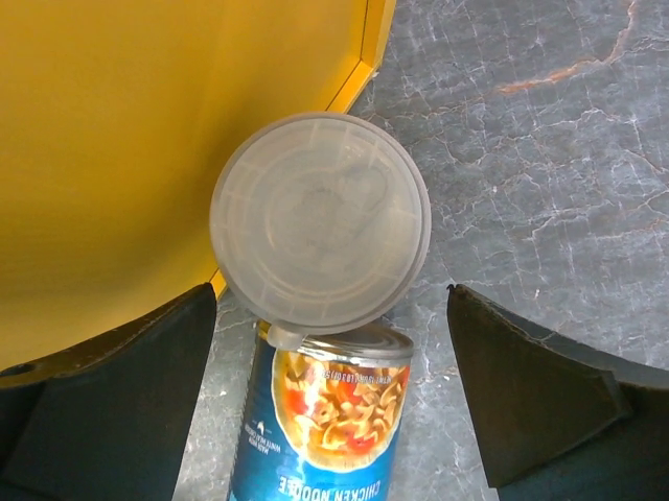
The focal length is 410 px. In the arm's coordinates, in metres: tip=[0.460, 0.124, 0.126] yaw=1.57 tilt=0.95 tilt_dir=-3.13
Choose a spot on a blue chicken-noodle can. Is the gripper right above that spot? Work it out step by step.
Blue chicken-noodle can: at (325, 418)
Where the gripper would land: (329, 297)
Offset right in the image ≈ -0.001 m
Offset up in the image ≈ -0.054 m
Image right, in the arm's axes = (cos(yaw), sin(yaw)) = (cos(1.57), sin(1.57)) = (0.001, 1.000)
Image up, in the arm's axes = (-sin(yaw), cos(yaw)) = (-1.000, 0.001)
Move = offset right × image right + offset up × image up = -0.001 × (0.001, 1.000) + (-0.054) × (-1.000, 0.001) = (0.054, -0.001) m
New position = tip + move = (0.460, 0.124) + (0.054, -0.001) = (0.514, 0.123) m
Length of the move = √(0.054² + (-0.001)²) = 0.054 m
Lined up (within 0.02 m)? 0.054 ≥ 0.02, so no
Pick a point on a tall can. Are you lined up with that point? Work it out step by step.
Tall can: at (319, 222)
Where the gripper would land: (329, 297)
Offset right in the image ≈ -0.002 m
Offset up in the image ≈ 0.024 m
Image right, in the arm's axes = (cos(yaw), sin(yaw)) = (cos(1.57), sin(1.57)) = (0.001, 1.000)
Image up, in the arm's axes = (-sin(yaw), cos(yaw)) = (-1.000, 0.001)
Move = offset right × image right + offset up × image up = -0.002 × (0.001, 1.000) + 0.024 × (-1.000, 0.001) = (-0.024, -0.002) m
New position = tip + move = (0.460, 0.124) + (-0.024, -0.002) = (0.436, 0.122) m
Length of the move = √((-0.024)² + (-0.002)²) = 0.024 m
Lined up (within 0.02 m)? 0.024 ≥ 0.02, so no
